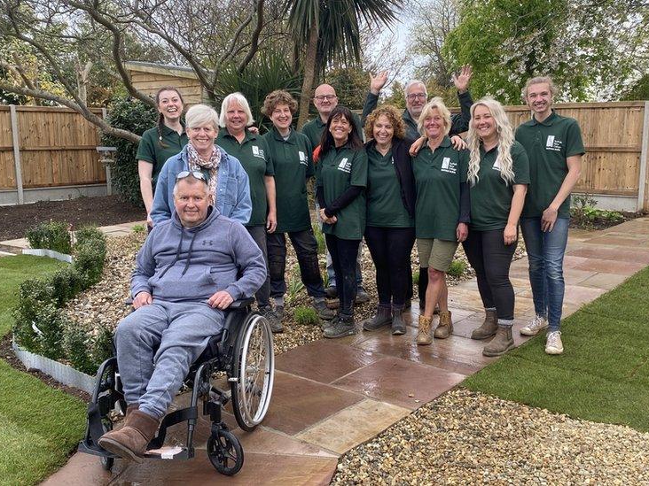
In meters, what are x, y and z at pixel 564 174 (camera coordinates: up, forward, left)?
(0.41, 3.87, -1.45)

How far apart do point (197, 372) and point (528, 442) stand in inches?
58.5

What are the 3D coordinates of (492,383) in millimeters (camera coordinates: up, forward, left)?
(-762, 3466, -908)

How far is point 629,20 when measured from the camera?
11447mm

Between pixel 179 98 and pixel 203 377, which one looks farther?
pixel 179 98

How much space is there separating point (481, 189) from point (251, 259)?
156cm

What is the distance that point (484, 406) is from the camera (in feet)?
10.5

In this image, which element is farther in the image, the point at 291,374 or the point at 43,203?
the point at 43,203

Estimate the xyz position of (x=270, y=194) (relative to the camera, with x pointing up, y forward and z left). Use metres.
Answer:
(0.32, 4.26, 0.35)

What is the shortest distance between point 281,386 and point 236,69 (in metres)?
6.73

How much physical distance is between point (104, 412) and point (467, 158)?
247 cm

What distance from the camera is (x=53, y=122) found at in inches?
450

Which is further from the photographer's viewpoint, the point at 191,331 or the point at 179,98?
the point at 179,98

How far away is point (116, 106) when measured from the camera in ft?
34.4

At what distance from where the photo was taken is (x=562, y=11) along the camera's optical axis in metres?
11.2

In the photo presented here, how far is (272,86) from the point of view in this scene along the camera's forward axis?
30.5 ft

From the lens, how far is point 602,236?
8.09 m

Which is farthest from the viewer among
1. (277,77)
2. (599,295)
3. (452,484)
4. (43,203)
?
(43,203)

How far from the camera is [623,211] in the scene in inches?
391

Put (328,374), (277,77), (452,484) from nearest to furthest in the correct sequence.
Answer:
(452,484)
(328,374)
(277,77)

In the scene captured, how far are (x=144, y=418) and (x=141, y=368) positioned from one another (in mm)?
244

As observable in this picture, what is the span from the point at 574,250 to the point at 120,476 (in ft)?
19.5

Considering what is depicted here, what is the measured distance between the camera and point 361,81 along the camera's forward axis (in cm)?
1446
